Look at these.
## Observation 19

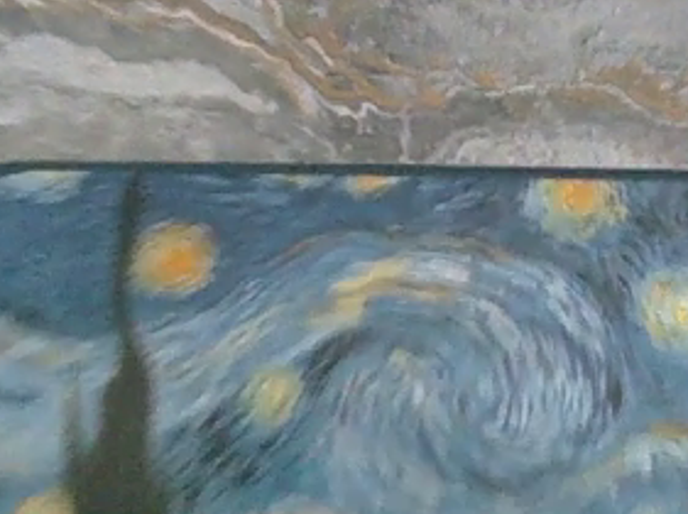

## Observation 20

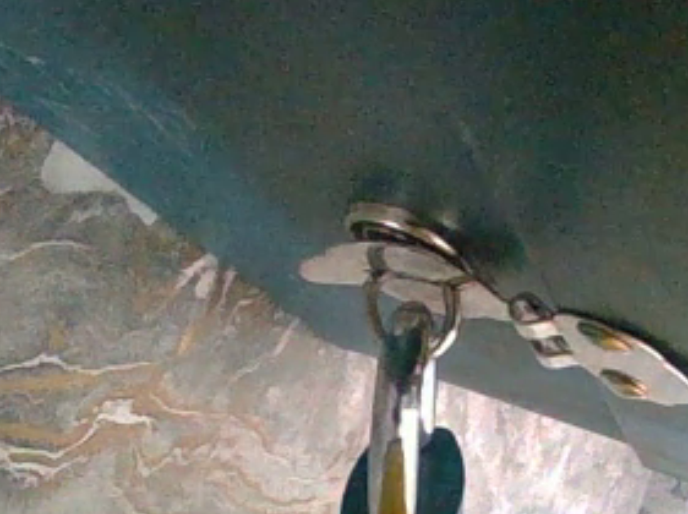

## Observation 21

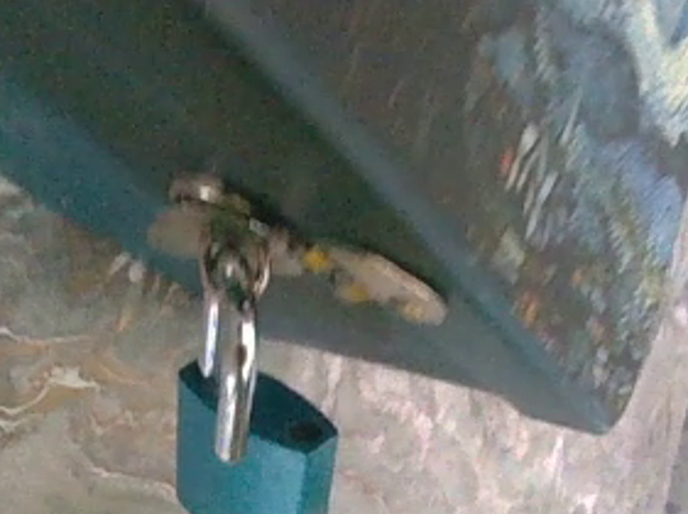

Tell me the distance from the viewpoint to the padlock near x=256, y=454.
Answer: The camera is 12.8 centimetres from the padlock near x=256, y=454.
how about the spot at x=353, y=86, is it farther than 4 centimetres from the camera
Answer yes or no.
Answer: Yes
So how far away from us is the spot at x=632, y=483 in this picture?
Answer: 53.6 centimetres.
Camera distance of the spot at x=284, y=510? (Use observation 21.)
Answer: Around 13.0 centimetres.
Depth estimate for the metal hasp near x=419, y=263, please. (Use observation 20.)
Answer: Depth: 9.2 centimetres.
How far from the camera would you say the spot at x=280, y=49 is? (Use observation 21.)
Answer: The camera is 6.8 centimetres from the spot at x=280, y=49.
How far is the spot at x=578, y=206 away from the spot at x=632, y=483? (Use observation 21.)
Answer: Approximately 45.0 centimetres.
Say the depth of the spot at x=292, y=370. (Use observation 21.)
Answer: 21.5 centimetres from the camera.
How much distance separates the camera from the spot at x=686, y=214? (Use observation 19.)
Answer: Depth: 16.4 centimetres.
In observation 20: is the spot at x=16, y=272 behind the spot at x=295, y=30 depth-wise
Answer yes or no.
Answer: Yes
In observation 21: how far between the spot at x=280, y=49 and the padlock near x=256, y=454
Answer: Approximately 7.3 centimetres.
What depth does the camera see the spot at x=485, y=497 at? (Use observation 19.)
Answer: Roughly 15.0 centimetres.
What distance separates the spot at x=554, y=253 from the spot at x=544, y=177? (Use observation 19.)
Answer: It's about 1.3 centimetres.
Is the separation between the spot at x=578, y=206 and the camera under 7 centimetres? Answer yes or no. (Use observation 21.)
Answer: No
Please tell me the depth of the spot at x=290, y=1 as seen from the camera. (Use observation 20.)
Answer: The depth is 5.9 centimetres.
